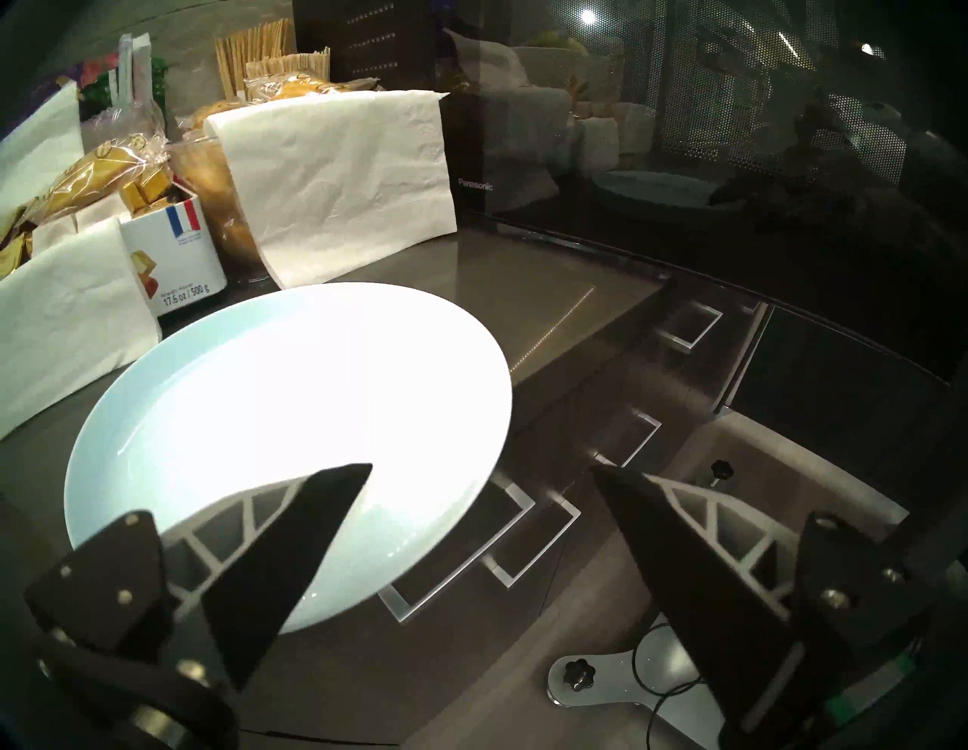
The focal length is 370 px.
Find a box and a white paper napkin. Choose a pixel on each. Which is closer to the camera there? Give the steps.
Box: pixel (169, 240), depth ≈ 19.5 cm
White paper napkin: pixel (341, 180), depth ≈ 24.6 cm
Comparison: 19.5 < 24.6
Answer: box
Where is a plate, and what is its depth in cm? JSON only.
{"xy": [300, 381], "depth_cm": 18.3}
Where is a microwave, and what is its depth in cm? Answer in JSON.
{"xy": [761, 147], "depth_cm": 17.8}
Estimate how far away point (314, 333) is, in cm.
19.6
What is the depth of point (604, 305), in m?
0.24
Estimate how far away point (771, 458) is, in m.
1.15
